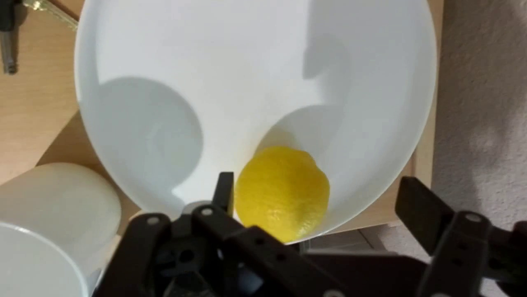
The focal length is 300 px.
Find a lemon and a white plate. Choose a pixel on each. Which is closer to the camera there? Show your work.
Lemon: pixel (282, 184), depth ≈ 19.9 cm
White plate: pixel (215, 78), depth ≈ 22.5 cm
Depths: 19.9 < 22.5
Answer: lemon
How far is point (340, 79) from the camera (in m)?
0.239
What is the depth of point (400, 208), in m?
0.159
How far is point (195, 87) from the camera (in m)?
0.225
